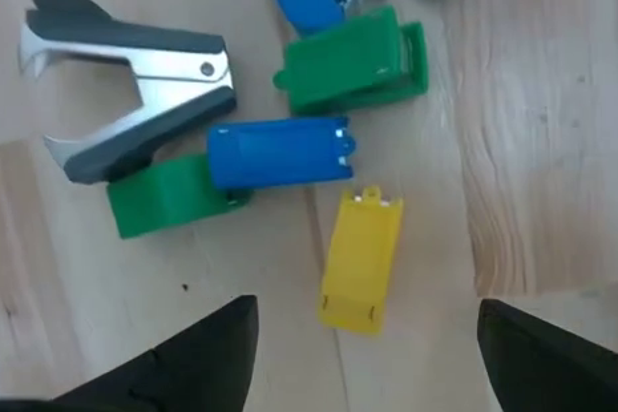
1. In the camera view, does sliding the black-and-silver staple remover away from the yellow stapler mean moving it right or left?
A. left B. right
A.
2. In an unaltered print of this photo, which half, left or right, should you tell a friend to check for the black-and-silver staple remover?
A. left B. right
A.
